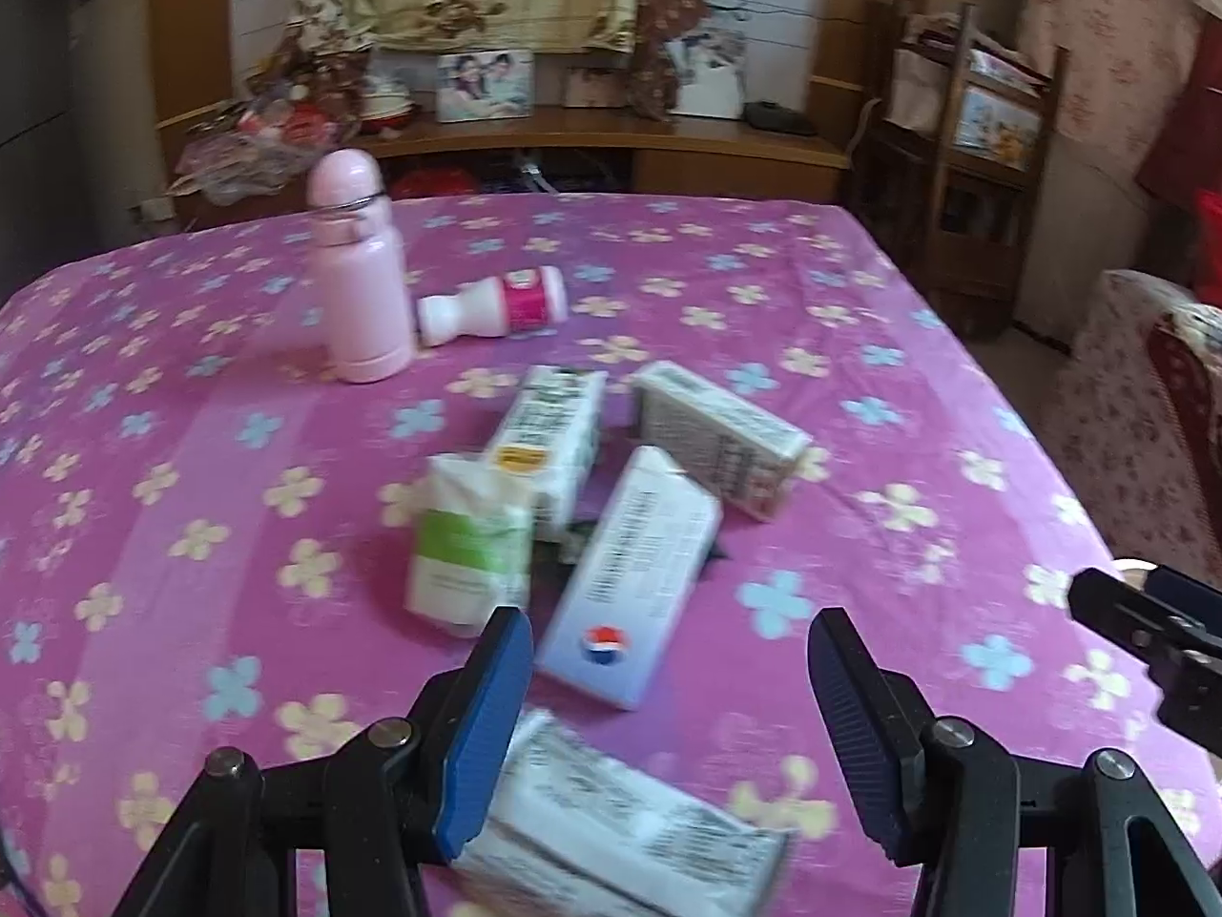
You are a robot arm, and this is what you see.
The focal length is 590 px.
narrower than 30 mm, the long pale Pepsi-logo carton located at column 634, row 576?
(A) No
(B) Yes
A
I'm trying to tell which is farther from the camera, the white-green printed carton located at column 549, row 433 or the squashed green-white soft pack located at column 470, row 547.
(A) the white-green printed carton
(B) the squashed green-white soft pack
A
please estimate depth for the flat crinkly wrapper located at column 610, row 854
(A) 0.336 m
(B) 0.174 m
B
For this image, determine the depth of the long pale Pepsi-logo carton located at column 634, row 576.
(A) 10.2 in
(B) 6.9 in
A
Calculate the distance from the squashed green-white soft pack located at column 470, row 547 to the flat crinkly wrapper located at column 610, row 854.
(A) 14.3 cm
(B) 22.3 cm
A
